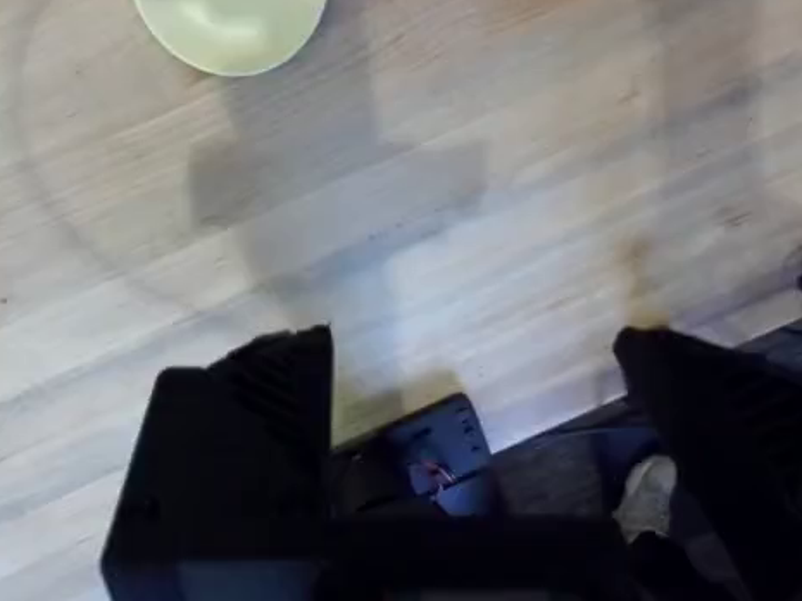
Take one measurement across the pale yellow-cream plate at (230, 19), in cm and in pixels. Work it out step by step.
Actual size: about 10.0 cm
Opposite edges: (147, 28), (316, 28)
Apparent size = 316 - 147 = 169 px
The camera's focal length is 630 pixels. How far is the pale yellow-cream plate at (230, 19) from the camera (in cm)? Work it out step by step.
Depth = focal length * actual size / apparent size = 630 * 10.0 / 169 = 37.3 cm
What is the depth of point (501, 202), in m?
0.448
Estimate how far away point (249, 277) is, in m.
0.440
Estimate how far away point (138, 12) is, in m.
0.370
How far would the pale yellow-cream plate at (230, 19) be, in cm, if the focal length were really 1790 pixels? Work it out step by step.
Depth = focal length * actual size / apparent size = 1790 * 10.0 / 169 = 105.9 cm
